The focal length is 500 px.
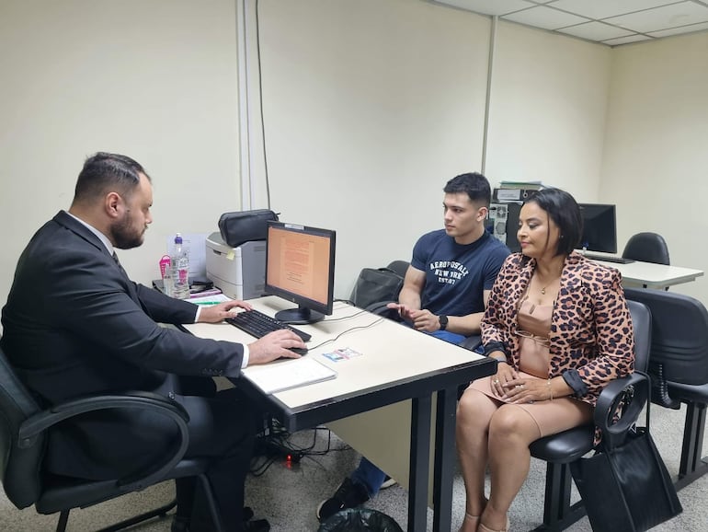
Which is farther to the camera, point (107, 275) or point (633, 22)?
point (633, 22)

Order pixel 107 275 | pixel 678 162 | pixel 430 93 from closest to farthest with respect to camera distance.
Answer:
pixel 107 275 → pixel 430 93 → pixel 678 162

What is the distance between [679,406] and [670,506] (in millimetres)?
552

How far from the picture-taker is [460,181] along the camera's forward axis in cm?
228

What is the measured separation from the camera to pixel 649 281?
281 cm

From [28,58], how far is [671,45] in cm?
455

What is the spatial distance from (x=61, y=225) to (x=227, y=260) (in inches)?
38.3

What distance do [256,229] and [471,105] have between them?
207 centimetres

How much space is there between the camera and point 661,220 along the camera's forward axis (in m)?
4.35

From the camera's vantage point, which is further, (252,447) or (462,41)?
(462,41)

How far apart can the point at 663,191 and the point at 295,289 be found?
377 cm

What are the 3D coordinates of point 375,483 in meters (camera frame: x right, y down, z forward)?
(0.09, 0.88, 2.03)

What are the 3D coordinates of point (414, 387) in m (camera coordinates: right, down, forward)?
(0.17, 0.34, 1.40)

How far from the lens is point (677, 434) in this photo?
8.59 ft

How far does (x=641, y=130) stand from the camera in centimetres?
438

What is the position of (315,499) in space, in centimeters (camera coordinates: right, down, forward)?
(-16, 97, 209)

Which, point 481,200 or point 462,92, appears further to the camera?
point 462,92

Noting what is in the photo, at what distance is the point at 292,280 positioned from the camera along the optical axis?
201cm

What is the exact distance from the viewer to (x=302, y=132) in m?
2.91

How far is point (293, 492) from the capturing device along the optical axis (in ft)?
7.02

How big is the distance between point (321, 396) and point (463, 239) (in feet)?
4.22

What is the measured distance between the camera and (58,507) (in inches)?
51.6

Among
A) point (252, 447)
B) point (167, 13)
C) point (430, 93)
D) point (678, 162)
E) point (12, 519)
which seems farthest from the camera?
point (678, 162)
